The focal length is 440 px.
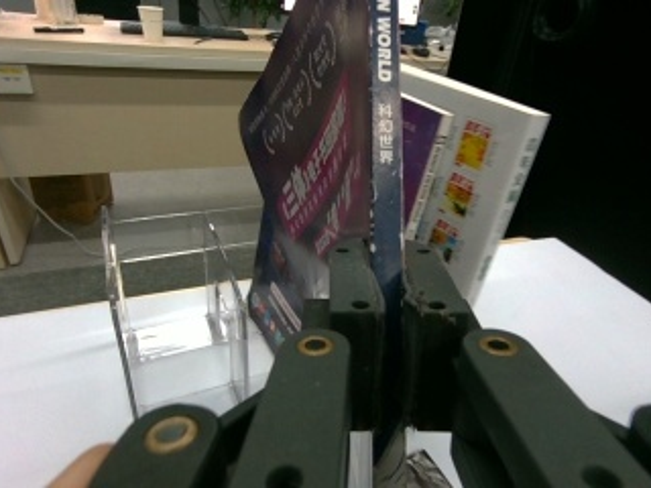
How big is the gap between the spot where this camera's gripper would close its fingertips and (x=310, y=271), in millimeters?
97

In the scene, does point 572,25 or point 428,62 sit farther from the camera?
point 428,62

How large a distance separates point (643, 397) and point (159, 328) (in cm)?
48.9

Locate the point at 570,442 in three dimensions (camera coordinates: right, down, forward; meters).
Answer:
(0.029, 0.023, 0.051)

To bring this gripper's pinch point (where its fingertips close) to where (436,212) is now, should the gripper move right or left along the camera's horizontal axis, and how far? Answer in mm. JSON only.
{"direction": "right", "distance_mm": 68}

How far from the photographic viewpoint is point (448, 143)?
305 mm

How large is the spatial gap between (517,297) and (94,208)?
1819 mm

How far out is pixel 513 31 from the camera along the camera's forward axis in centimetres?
135.4

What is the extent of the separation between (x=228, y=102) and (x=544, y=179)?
1.09m

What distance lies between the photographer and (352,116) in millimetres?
128

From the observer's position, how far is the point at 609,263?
4.024 feet

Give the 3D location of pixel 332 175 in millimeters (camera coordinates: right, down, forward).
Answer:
(3, -26, 170)

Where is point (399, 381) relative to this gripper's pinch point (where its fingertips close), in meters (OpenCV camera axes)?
(0.002, 0.021, -0.021)

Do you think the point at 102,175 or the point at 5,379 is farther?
the point at 102,175

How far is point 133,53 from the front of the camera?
134.9 cm

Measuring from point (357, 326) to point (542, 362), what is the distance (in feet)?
0.10

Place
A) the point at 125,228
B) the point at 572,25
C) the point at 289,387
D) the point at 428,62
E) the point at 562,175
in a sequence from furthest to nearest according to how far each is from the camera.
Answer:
the point at 428,62
the point at 562,175
the point at 572,25
the point at 125,228
the point at 289,387

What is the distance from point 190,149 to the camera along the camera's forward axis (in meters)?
1.57

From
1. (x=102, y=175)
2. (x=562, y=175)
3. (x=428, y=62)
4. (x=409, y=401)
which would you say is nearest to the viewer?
(x=409, y=401)

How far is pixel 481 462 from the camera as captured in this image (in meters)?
0.07

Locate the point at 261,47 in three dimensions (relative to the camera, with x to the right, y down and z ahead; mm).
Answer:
(-225, -693, 1563)

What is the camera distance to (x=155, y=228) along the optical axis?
1.285 ft

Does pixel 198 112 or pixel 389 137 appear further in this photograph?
pixel 198 112

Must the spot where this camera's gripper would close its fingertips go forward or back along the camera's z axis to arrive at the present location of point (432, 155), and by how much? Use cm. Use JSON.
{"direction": "forward", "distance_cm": 12.6}

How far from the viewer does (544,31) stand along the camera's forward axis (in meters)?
1.28

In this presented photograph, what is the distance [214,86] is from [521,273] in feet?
4.06

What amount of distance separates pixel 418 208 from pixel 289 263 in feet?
0.27
